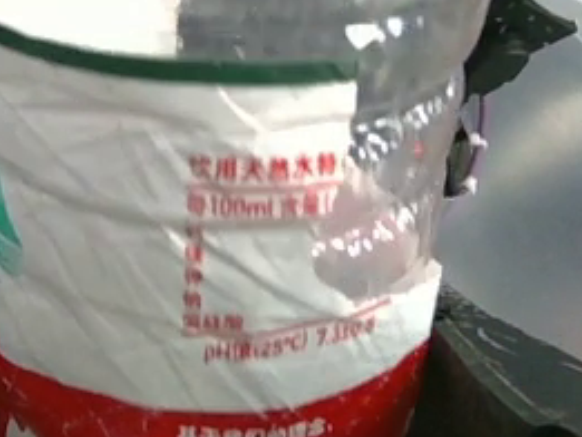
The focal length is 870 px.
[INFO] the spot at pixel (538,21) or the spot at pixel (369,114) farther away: spot at pixel (538,21)
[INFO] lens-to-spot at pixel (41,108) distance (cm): 7
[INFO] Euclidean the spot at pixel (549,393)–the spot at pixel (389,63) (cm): 4
